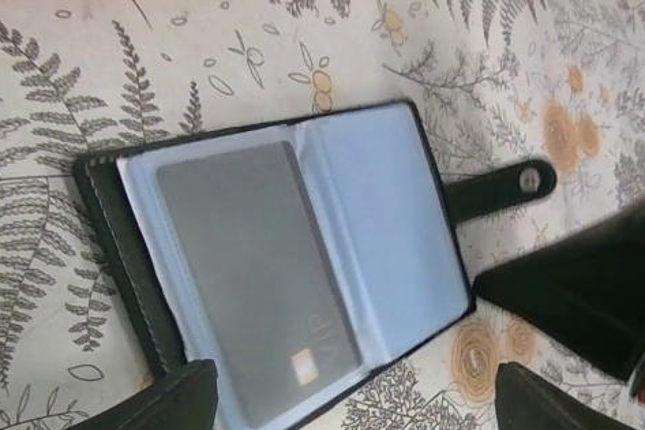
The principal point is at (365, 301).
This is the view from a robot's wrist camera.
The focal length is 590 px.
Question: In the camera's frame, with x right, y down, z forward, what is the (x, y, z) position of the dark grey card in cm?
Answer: [-4.3, -3.5, 18.9]

